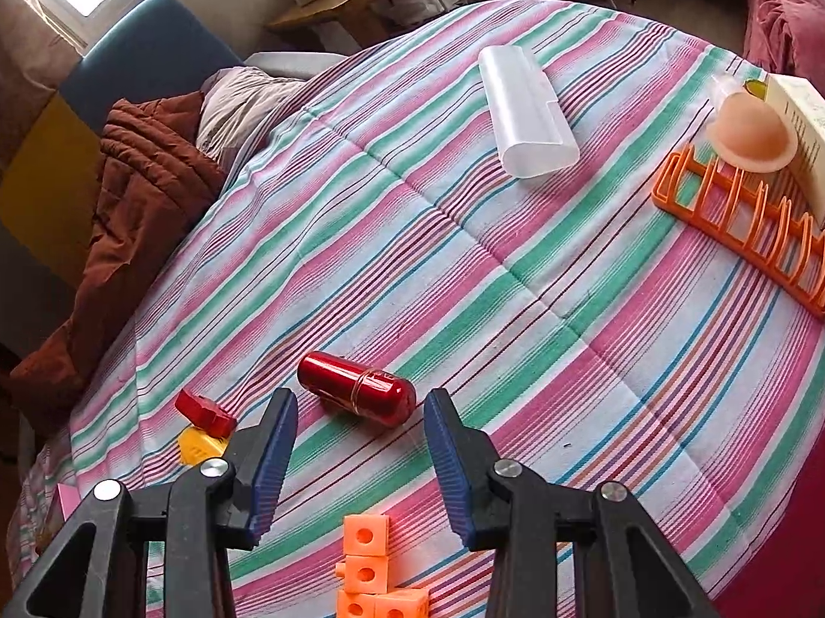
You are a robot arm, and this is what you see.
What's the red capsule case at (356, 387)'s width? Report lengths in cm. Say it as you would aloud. Three centimetres
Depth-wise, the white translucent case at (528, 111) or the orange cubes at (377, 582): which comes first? The orange cubes
